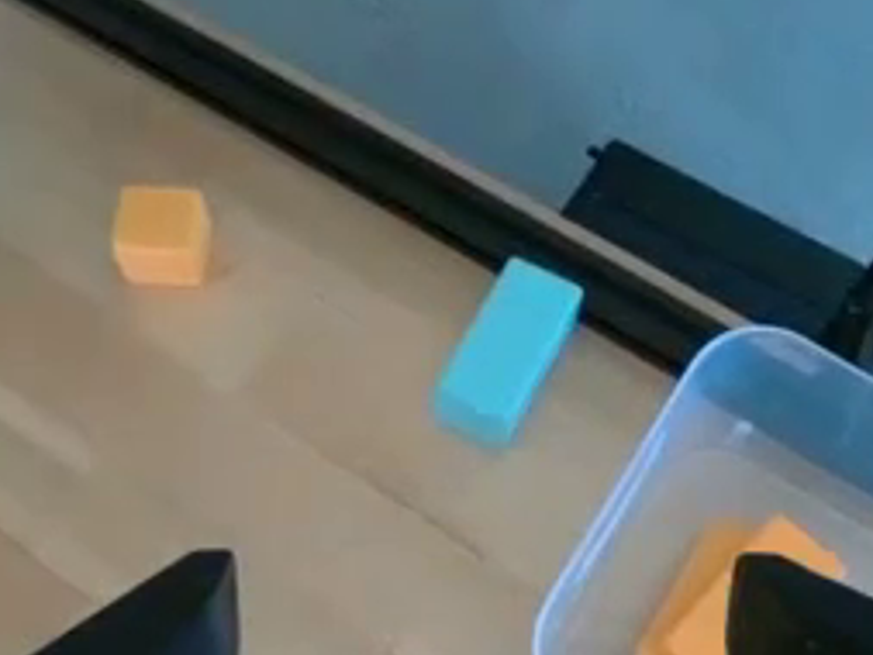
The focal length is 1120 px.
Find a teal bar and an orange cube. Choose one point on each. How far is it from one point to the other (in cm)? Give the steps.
Teal bar: at (505, 349), depth ~ 41.0 cm
Orange cube: at (163, 232), depth ~ 43.6 cm
Difference in the image plane ~ 13.9 cm
Depth difference = 43.6 - 41.0 = 2.6 cm
Distance = sqrt(difference in the image plane**2 + depth difference**2) = sqrt(13.9**2 + 2.6**2) = 14.1 cm
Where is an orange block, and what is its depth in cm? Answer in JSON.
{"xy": [695, 622], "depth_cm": 36.9}
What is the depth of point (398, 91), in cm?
151.0
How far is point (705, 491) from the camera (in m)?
0.418
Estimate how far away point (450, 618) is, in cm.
40.6
